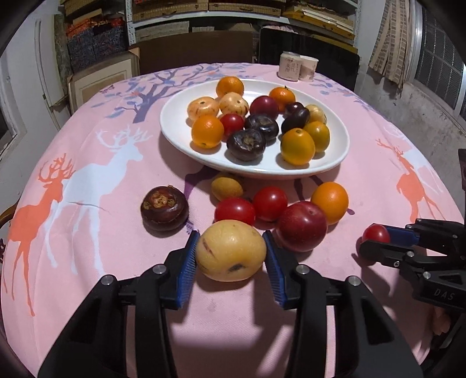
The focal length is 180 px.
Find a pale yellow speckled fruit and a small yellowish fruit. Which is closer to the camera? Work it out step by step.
Pale yellow speckled fruit: at (231, 251), depth: about 9.1 cm
Small yellowish fruit: at (226, 187), depth: about 14.8 cm
Depths: 9.1 < 14.8
Closer: pale yellow speckled fruit
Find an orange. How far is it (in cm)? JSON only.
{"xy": [330, 202], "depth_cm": 13.4}
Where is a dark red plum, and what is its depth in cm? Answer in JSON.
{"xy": [301, 226], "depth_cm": 11.1}
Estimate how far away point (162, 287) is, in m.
0.067
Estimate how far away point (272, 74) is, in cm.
46.4
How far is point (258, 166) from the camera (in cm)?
18.2
